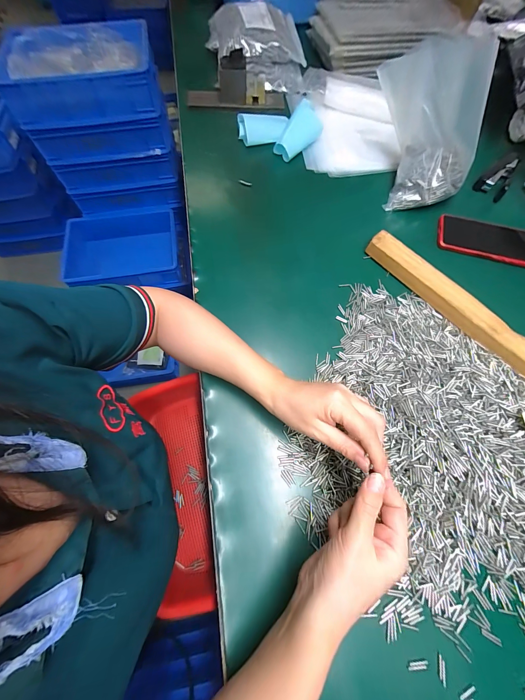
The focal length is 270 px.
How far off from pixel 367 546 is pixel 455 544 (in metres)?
0.154

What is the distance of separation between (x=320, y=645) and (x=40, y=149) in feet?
4.168

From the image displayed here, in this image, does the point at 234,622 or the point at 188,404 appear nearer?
the point at 234,622

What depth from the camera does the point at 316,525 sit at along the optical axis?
11.79 inches

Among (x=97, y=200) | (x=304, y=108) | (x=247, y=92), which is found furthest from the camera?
(x=97, y=200)

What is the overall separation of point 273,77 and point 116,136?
533mm

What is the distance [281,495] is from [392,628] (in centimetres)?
15.6

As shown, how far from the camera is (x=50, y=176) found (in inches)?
43.94

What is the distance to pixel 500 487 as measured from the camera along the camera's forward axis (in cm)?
31.1

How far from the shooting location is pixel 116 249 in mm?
1135

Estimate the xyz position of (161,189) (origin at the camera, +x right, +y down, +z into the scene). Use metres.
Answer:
(-0.384, -0.606, 1.009)

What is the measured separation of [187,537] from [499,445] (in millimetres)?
438

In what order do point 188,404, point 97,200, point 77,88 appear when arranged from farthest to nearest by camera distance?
1. point 97,200
2. point 77,88
3. point 188,404

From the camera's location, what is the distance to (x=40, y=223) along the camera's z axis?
46.06 inches

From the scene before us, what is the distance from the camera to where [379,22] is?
24.59 inches

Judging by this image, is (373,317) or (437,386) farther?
(373,317)

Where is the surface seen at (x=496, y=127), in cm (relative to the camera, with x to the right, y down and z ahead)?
(51.8, -49.2, 61.3)

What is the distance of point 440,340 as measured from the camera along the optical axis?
38.6 cm

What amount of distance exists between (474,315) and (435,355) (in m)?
0.083

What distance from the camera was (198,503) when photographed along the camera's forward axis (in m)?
0.420

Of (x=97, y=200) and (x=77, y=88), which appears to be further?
(x=97, y=200)

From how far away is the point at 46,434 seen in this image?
17.3 centimetres

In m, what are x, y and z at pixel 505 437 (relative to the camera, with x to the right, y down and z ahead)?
(0.288, 0.105, 0.331)
